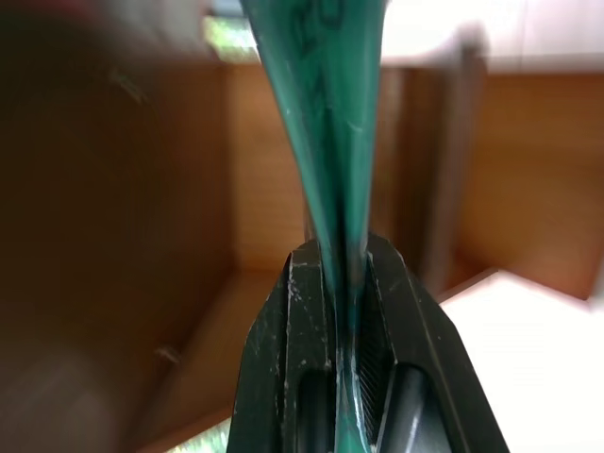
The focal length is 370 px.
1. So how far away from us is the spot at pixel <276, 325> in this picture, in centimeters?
6.5 centimeters
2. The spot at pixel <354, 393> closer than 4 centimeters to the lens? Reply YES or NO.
NO
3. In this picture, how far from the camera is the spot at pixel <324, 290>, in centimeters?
6.9 centimeters
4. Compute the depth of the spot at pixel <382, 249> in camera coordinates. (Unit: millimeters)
76 millimeters
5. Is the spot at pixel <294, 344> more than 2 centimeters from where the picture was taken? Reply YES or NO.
YES
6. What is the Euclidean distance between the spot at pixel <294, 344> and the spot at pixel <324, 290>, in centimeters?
1.2 centimeters
